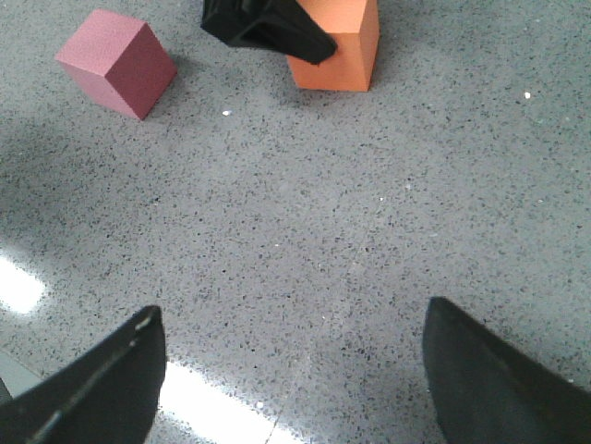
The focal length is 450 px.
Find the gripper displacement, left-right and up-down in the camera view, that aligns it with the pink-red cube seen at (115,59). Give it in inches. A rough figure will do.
Translate 6 inches to the left and 2 inches up.
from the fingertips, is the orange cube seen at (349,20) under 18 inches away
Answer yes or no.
Yes.
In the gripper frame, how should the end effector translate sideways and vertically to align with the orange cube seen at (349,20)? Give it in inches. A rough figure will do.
The sideways and vertical offset from the gripper's axis to the orange cube seen at (349,20) is 1 inch to the right and 3 inches up.
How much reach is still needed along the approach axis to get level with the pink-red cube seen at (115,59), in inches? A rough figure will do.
The pink-red cube seen at (115,59): 11 inches.
